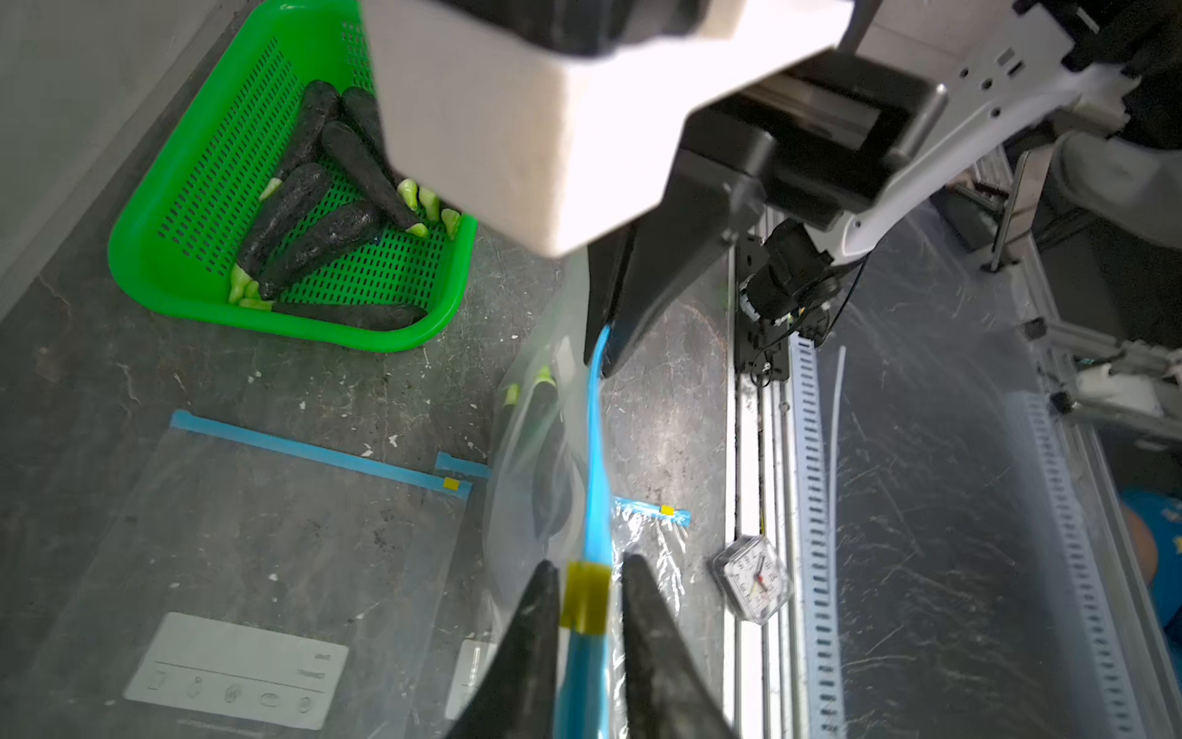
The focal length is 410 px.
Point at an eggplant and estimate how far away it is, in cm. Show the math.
Pixel: (346, 149)
Endpoints: (326, 125), (421, 236)
Apparent size = √((421 − 326)² + (236 − 125)²) = 146 px
Actual size ≈ 15.3 cm
Depth = focal length × actual size / apparent size = 410 × 15.3 / 146 = 43.0 cm
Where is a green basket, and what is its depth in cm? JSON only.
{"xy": [186, 217], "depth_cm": 36.2}
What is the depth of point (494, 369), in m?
0.45
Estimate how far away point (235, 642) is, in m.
0.32
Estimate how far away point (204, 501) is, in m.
0.35
